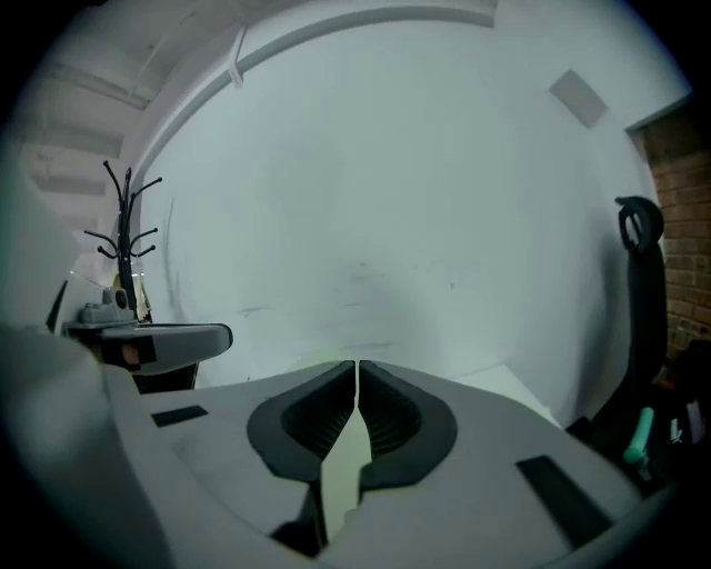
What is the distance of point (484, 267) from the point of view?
1.125 feet

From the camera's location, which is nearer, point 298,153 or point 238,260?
point 298,153

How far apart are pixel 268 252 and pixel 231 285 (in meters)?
0.189

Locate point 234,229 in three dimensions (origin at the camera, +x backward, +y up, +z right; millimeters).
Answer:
(-453, 163, -386)

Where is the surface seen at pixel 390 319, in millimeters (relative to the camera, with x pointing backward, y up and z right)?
(-396, -93, 82)

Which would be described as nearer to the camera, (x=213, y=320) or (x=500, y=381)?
(x=500, y=381)

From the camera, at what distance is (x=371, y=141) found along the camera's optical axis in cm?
35.4

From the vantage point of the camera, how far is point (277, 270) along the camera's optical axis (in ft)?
1.431

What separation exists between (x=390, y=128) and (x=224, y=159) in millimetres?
579

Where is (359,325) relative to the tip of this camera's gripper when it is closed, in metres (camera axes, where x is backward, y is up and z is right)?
(-0.304, -0.057, 0.014)

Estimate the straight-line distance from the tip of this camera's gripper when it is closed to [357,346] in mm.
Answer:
331

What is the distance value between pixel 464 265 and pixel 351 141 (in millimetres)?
420

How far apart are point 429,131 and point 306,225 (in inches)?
15.87

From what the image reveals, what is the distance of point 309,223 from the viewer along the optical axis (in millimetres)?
407

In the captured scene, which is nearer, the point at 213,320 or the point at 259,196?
the point at 259,196

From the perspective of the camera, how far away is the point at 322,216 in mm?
399

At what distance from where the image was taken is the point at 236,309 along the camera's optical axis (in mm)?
480

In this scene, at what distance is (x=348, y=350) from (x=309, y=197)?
16.26 inches

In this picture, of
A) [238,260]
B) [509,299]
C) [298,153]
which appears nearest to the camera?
[509,299]

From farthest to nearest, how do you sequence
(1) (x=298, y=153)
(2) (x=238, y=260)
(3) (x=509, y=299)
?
(2) (x=238, y=260) → (1) (x=298, y=153) → (3) (x=509, y=299)

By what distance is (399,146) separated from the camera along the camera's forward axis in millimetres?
344

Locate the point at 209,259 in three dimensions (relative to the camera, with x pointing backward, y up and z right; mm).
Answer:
(-489, 77, -530)

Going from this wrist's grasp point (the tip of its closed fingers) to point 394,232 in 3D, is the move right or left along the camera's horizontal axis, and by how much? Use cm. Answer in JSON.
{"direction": "right", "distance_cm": 9.5}

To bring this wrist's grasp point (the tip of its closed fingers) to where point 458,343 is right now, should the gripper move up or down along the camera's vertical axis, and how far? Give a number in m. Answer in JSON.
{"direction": "down", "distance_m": 0.106}

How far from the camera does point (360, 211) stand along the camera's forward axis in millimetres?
382

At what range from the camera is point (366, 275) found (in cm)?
39.5

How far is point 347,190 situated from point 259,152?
340mm
